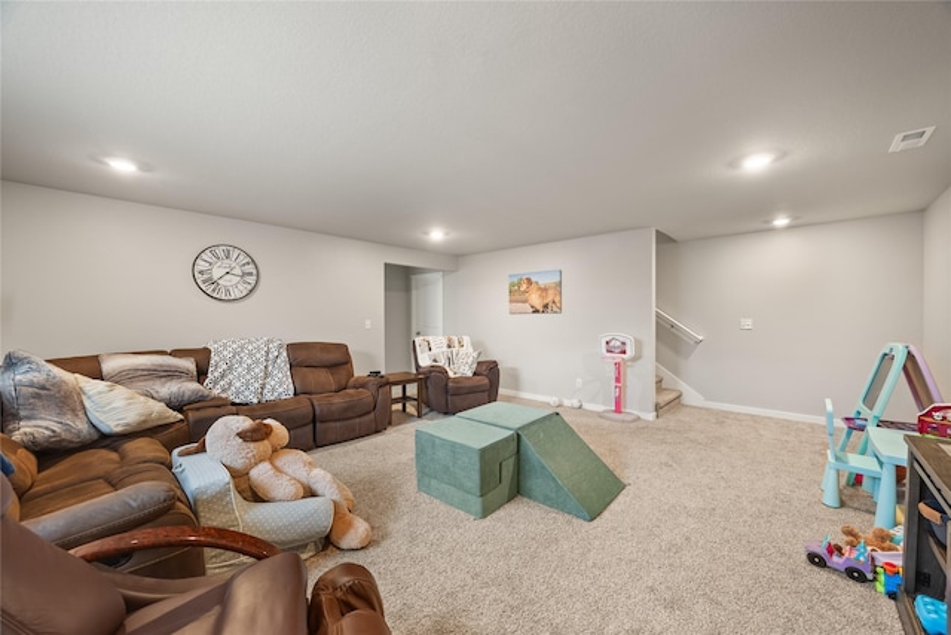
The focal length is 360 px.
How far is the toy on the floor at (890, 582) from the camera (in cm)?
155.5
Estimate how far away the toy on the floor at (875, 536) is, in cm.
174.9
